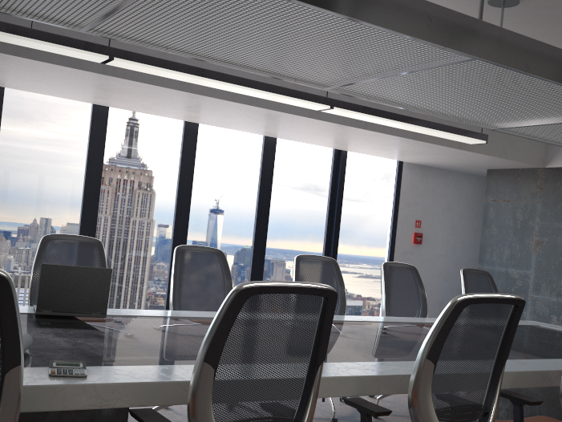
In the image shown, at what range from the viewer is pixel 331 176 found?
394 inches

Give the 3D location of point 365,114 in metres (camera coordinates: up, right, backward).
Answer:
(0.88, 0.78, -6.49)

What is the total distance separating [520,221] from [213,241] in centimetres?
420

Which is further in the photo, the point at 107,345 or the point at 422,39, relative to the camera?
the point at 422,39

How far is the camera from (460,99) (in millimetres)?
4702

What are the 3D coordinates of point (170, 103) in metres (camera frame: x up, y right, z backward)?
(1.12, -1.15, -7.40)

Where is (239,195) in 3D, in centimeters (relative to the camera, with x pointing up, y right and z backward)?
(20, -54, -924)

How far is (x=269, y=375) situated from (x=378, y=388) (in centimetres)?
79

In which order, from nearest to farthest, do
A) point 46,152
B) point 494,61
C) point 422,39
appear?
point 422,39, point 494,61, point 46,152

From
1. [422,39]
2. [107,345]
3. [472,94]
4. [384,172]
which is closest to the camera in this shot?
[107,345]

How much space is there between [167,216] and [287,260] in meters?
1.86

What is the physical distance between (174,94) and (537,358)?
4.25m

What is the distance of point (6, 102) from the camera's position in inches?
304

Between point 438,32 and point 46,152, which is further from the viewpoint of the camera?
point 46,152

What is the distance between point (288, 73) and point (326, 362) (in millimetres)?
1996

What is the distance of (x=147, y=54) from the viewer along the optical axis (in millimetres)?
6488

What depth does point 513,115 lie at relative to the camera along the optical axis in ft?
16.6

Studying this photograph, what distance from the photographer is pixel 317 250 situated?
9.92 m

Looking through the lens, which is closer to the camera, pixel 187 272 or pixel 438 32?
pixel 438 32

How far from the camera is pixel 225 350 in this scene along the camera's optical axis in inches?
90.2

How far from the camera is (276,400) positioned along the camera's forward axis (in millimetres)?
2434

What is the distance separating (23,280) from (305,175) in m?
3.93

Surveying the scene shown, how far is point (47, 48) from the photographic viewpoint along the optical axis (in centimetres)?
509
